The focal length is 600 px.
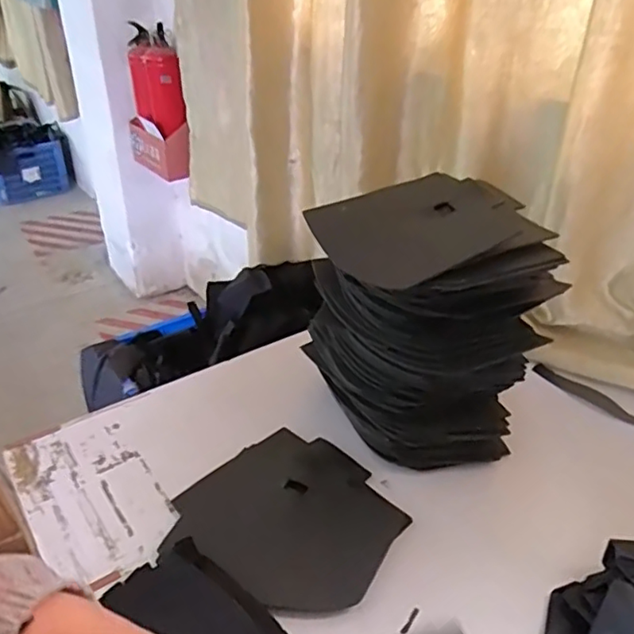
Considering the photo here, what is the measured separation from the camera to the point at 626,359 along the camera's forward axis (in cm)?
91.3

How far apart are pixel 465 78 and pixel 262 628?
867 millimetres

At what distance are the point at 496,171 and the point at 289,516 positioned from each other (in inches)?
27.29

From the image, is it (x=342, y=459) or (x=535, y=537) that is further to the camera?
(x=342, y=459)

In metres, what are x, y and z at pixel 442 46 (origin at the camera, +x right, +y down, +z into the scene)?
(0.231, -0.500, 1.107)

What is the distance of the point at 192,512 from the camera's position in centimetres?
67.8

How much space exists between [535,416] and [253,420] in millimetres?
383

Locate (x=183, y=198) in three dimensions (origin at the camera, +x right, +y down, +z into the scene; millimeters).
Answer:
(-487, -432, 2175)

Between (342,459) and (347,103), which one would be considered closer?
(342,459)

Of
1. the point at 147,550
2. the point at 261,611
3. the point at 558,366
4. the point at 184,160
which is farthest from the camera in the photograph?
the point at 184,160

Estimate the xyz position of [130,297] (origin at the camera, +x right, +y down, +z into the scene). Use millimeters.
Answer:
(-771, -81, 2475)

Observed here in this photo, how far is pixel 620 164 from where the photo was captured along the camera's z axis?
836 millimetres

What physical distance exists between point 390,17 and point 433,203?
59.6 centimetres

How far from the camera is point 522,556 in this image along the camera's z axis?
635 mm

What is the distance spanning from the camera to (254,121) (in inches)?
59.50

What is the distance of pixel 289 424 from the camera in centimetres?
81.9

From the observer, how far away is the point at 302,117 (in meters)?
1.464

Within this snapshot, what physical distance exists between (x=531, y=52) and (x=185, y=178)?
4.387 ft

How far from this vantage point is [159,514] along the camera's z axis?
0.688 metres

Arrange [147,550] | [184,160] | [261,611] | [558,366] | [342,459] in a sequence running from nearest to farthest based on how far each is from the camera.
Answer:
[261,611] < [147,550] < [342,459] < [558,366] < [184,160]

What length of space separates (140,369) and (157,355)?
0.162 feet

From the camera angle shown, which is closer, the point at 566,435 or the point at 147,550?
the point at 147,550

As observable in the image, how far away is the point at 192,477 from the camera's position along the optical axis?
0.724 meters
